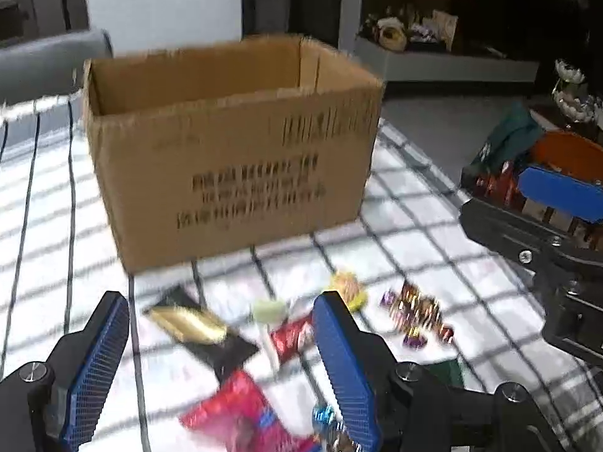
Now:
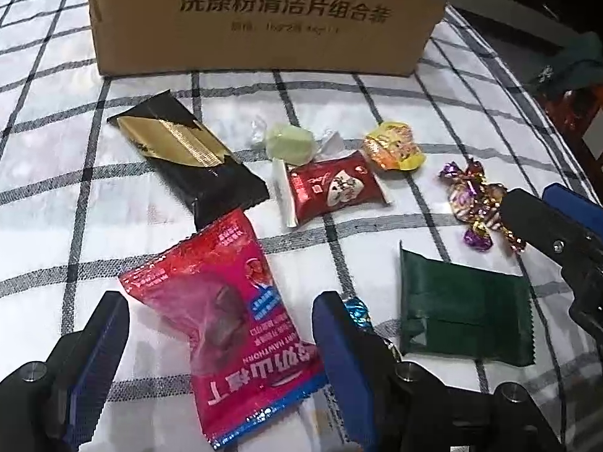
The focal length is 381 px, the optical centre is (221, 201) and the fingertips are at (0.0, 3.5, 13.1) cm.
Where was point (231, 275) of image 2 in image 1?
[244, 407]
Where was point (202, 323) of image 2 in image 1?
[232, 437]
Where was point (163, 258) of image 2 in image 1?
[201, 404]
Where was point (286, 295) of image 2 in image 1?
[280, 411]
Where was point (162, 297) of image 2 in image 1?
[207, 427]
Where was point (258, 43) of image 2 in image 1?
[235, 234]
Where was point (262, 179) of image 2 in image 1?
[253, 341]
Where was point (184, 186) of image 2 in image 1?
[204, 355]
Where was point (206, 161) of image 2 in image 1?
[215, 338]
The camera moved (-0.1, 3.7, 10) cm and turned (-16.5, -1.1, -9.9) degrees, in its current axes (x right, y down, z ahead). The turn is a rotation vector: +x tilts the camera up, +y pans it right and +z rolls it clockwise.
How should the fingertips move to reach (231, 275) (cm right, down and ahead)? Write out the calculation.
In image 1: (244, 407)
Lens distortion: too large to triangulate
Depth ≈ 13.5 cm
Right of the camera = (x - centre x) × depth / focal length = (231 - 221) × 13.5 / 381 = 0.4 cm
Down from the camera = (y - centre y) × depth / focal length = (275 - 201) × 13.5 / 381 = 2.6 cm
Offset = (right, down, depth) - fingertips = (0.4, 2.6, 13.5) - (0.0, 3.5, 13.1) = (0.4, -0.9, 0.4) cm
If I closed now, would that point be between the fingertips? maybe
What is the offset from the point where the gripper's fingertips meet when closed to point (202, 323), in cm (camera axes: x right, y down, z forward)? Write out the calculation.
In image 1: (232, 437)
Lens distortion: too large to triangulate
Depth ≈ 12.6 cm
Right of the camera ≈ -0.6 cm
Down from the camera ≈ 4.2 cm
Offset = (right, down, depth) - fingertips = (-0.6, 4.2, 12.6) - (0.0, 3.5, 13.1) = (-0.6, 0.7, -0.5) cm
If I closed now, would that point be between the fingertips? yes
